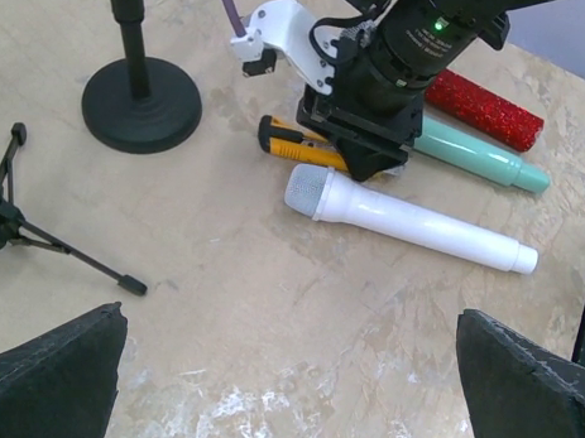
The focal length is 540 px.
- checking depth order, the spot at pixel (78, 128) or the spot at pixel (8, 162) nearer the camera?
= spot at pixel (8, 162)
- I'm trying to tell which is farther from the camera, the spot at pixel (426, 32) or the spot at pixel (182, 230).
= spot at pixel (182, 230)
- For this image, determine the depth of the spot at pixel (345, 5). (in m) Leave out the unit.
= 0.651
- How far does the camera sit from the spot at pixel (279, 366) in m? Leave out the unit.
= 0.427
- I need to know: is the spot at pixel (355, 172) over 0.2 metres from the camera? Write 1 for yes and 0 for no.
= 1
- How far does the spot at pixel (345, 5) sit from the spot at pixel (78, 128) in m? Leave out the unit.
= 0.341
